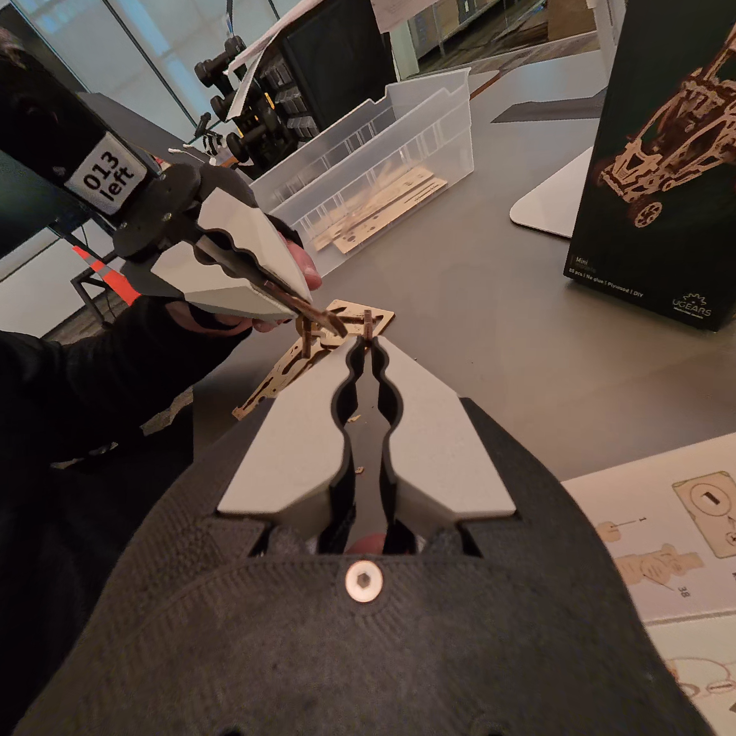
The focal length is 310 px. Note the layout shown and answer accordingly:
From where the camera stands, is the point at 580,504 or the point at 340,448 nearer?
the point at 340,448

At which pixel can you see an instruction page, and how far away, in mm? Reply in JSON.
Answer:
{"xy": [657, 557], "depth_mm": 108}

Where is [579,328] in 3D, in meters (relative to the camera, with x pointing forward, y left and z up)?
(0.208, -0.142, 0.026)

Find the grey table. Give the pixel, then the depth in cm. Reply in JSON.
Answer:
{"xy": [498, 358], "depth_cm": 22.1}

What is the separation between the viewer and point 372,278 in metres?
0.357

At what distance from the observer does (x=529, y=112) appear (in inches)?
17.33

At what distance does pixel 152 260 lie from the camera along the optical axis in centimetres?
18.0

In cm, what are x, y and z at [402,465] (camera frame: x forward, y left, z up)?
(7.3, -0.8, -2.3)

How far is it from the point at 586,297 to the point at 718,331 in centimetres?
6.9

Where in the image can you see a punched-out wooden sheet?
[278, 382]

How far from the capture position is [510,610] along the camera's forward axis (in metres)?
0.046

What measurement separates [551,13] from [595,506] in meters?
3.789

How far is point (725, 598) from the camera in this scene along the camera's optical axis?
100 millimetres

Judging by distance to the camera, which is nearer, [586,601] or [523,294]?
[586,601]

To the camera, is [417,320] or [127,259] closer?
[127,259]

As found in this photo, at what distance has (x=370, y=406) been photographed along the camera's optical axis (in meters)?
0.246

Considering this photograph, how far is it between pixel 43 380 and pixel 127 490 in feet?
0.421

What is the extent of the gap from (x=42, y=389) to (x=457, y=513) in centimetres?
38.8

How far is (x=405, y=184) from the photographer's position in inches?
15.05

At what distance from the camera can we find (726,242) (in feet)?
0.472
